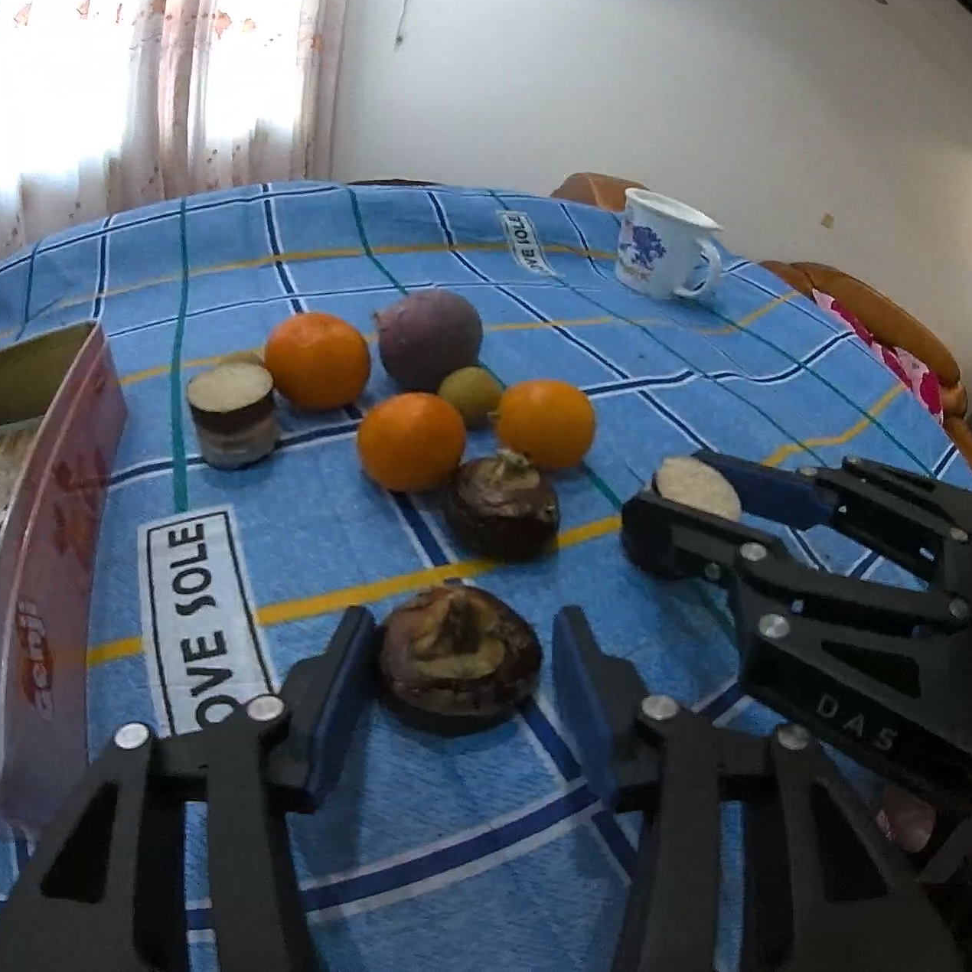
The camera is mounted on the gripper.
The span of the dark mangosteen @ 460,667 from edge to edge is 39 mm.
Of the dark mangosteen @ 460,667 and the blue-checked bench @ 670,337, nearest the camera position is the dark mangosteen.
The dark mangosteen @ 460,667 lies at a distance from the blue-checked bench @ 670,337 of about 313 mm.
